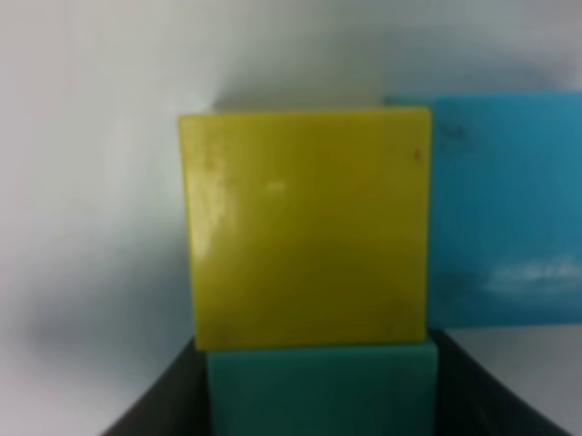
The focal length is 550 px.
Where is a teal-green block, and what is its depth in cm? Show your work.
Pixel: (320, 391)
Edges: (208, 387), (436, 387)
Span in pixels = 436 − 208 = 228 px
Actual span ≈ 4.2 cm
Distance = focal length × actual span ÷ span in pixels = 550 × 4.2 ÷ 228 = 10.1 cm
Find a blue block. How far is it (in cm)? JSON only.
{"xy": [505, 209], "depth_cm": 9.4}
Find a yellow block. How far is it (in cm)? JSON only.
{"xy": [308, 228], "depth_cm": 9.3}
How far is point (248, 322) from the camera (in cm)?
9.7
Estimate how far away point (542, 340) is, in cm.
13.8
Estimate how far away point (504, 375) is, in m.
0.105
